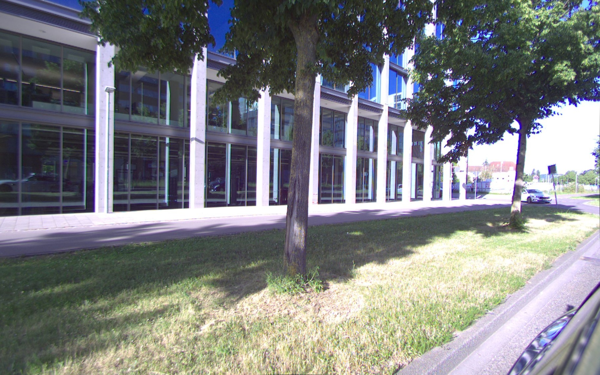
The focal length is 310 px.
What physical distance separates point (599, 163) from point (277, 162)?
4047 centimetres

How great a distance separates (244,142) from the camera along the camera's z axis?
18.2 meters

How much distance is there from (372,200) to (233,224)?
51.7 ft

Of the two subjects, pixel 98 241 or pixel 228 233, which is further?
pixel 228 233

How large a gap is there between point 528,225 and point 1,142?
19453 millimetres

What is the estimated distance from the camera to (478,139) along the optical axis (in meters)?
13.3

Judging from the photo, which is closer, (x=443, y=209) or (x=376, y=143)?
(x=443, y=209)

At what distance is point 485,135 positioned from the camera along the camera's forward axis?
12.9m

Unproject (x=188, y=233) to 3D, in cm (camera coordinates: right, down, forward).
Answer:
(-293, 131, 844)

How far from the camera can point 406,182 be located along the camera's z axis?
26503 millimetres

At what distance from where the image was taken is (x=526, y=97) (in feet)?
34.4

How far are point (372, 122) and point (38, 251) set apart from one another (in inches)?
1014

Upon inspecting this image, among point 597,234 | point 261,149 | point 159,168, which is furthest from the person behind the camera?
point 261,149

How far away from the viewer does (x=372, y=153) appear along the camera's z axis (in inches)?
1023

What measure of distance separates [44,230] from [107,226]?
1441 millimetres

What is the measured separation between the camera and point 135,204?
52.9 ft

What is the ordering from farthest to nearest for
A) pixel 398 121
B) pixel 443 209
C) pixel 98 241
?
pixel 398 121, pixel 443 209, pixel 98 241

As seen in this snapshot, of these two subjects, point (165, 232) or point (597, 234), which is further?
point (597, 234)

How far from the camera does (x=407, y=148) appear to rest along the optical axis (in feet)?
86.9

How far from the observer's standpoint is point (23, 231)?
806cm

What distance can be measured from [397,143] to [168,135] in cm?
2322

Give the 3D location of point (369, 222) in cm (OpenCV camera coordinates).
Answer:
(267, 134, 1127)

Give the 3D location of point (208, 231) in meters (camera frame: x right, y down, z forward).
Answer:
(-2.47, 1.30, 8.75)
